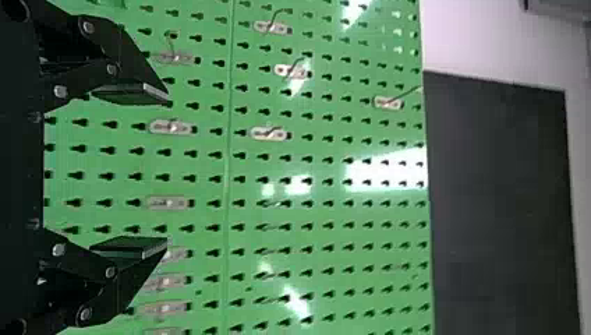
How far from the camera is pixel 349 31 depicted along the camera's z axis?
0.749 meters

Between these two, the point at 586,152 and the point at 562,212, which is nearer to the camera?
the point at 562,212

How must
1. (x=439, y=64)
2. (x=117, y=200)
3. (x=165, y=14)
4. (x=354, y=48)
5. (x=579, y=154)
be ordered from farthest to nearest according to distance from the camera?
(x=579, y=154)
(x=439, y=64)
(x=354, y=48)
(x=165, y=14)
(x=117, y=200)

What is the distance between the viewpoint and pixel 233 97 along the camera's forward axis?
2.126 ft

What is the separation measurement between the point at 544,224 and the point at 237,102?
1002 millimetres

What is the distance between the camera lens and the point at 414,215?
74.2 centimetres

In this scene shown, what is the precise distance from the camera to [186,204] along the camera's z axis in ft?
1.956

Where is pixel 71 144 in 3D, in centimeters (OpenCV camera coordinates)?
(-41.4, -4.7, 55.3)

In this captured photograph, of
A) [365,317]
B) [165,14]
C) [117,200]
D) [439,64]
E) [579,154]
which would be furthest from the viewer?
[579,154]

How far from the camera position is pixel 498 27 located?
40.32 inches

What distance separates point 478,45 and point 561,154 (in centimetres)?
44.7

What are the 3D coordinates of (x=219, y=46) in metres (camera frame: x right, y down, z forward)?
(-0.163, -0.267, 0.651)

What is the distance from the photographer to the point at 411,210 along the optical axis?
742 mm

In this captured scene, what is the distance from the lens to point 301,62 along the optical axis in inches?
27.51

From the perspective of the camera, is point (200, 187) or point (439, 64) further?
point (439, 64)

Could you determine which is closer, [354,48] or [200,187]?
[200,187]

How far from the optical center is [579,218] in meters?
1.026

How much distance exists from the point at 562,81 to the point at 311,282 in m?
1.169

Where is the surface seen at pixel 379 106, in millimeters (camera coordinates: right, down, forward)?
(210, -156, 744)

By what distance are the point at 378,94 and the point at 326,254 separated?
0.409 meters

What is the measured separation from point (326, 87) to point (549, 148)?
2.642 feet

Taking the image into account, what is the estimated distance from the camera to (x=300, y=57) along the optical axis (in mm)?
697

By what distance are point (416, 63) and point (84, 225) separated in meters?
0.843
